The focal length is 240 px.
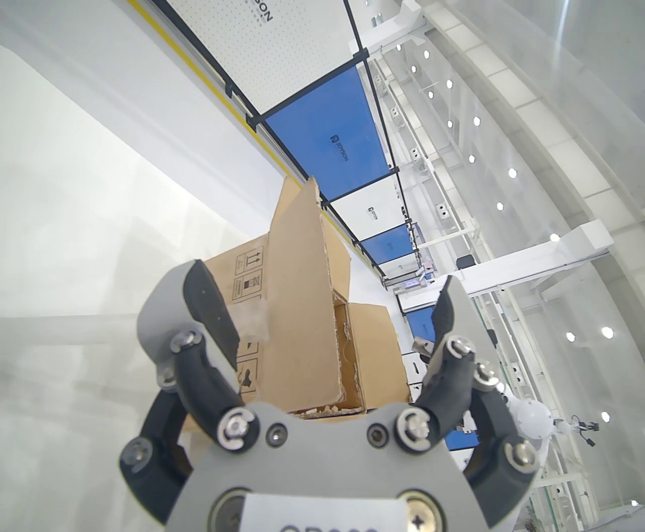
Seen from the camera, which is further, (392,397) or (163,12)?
(163,12)

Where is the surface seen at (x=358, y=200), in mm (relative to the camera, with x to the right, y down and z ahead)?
(427, -955, 3518)

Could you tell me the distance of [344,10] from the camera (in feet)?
5.078

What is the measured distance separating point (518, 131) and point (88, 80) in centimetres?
987.2

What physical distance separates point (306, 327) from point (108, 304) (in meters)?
0.252

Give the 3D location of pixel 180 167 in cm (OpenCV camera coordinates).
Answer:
(-79.0, -52.6, 124.3)

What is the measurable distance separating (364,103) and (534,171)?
7.766 m

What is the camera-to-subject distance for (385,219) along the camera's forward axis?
4079 mm

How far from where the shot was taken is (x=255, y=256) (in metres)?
0.335

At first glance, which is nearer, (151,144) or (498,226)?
(151,144)

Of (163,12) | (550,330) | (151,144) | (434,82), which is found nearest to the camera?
(151,144)

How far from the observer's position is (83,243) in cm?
26.7

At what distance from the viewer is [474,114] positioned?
8003 mm

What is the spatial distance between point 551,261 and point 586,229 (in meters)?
1.042

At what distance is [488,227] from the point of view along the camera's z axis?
7872 millimetres

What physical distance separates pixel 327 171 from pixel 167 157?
6.591 ft

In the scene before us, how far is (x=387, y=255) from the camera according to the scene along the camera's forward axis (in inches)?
213.55

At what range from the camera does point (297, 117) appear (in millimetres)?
2227

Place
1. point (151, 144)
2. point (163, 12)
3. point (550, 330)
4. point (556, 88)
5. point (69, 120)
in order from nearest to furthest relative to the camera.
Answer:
1. point (69, 120)
2. point (151, 144)
3. point (163, 12)
4. point (556, 88)
5. point (550, 330)

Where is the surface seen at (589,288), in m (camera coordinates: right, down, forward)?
(6.654, 0.575, 5.687)

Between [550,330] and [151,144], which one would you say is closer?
[151,144]

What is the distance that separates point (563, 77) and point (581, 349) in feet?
23.615

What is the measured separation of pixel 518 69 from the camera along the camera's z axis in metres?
6.734
